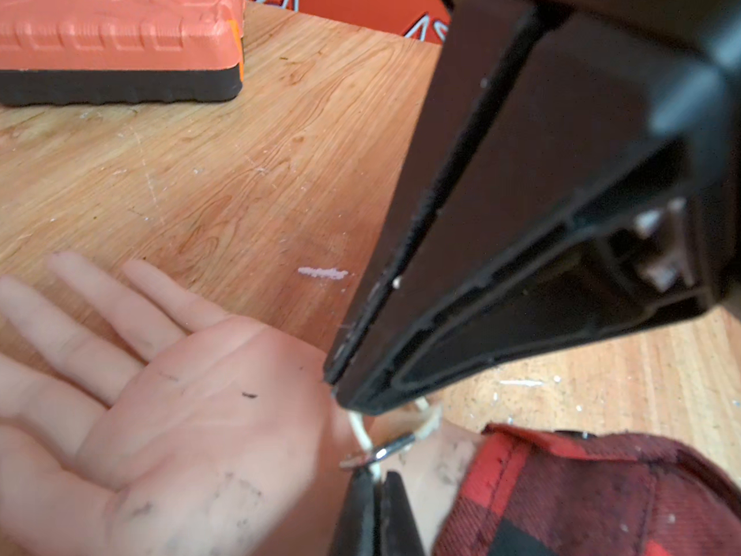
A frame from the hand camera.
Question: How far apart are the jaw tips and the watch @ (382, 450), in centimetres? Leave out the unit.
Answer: 0.9

